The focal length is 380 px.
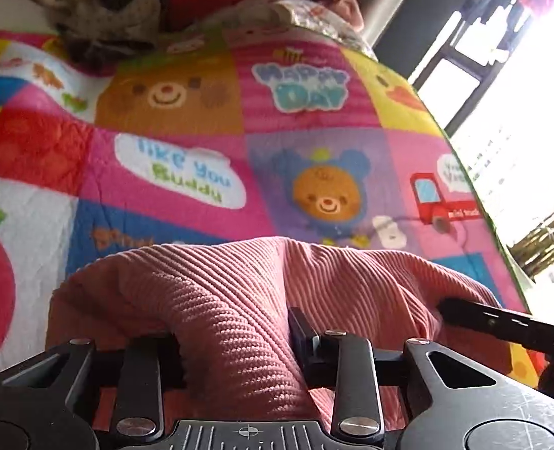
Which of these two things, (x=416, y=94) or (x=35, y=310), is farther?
(x=416, y=94)

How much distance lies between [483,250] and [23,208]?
511mm

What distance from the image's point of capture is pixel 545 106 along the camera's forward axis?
1.959 m

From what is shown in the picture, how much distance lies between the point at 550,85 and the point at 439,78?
3.782 ft

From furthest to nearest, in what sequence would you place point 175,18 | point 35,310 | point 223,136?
point 175,18 → point 223,136 → point 35,310

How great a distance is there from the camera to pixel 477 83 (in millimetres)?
2530

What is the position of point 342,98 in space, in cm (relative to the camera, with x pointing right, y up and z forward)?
(9.4, 17.8, 51.0)

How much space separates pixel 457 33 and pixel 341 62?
116.70 inches

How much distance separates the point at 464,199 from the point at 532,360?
24.3cm

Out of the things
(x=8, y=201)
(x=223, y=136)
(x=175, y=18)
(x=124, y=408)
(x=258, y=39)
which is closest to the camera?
(x=124, y=408)

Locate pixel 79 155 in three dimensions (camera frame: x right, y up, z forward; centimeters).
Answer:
(-16.2, 5.8, 28.0)

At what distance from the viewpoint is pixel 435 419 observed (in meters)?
0.063

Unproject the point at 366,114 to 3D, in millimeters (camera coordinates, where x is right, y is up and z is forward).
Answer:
(127, 154, 509)

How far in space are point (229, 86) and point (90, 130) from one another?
0.223 metres

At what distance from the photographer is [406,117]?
54.0 cm

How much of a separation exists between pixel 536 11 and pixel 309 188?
2239mm

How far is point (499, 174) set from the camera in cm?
229.9

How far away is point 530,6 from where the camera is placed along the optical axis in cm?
159.0

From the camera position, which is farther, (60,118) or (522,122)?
(522,122)

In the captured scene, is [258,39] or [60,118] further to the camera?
[258,39]

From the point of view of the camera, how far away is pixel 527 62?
2.072 meters

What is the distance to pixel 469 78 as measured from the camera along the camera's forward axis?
2.620m

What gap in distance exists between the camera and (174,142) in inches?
16.85
